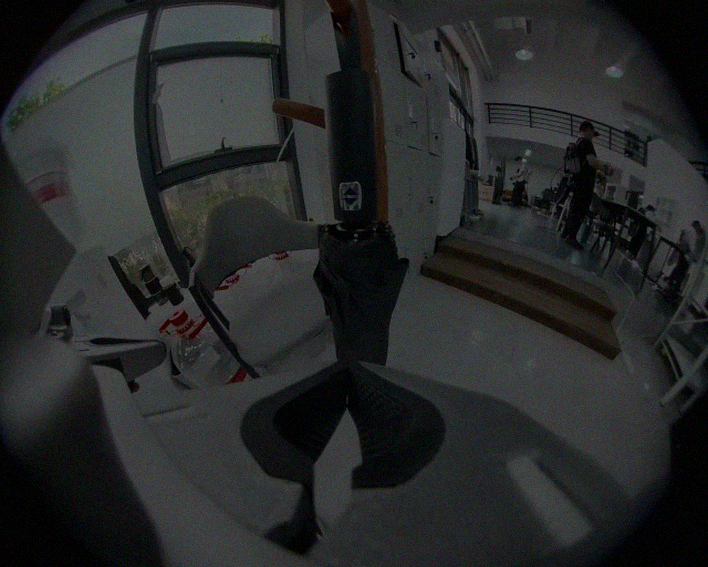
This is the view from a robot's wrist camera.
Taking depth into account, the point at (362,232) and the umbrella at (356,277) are 31 mm apart.
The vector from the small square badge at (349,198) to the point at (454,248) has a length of 1618 mm.
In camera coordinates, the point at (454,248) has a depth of 1390 mm.
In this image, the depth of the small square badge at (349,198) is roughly 100 mm.
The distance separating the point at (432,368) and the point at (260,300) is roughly 822 mm.
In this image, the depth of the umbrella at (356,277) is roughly 118 mm.
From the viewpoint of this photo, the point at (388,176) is 742 mm away.
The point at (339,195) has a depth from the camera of 102 mm.
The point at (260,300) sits 567 mm from the camera.
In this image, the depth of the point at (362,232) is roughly 111 mm.
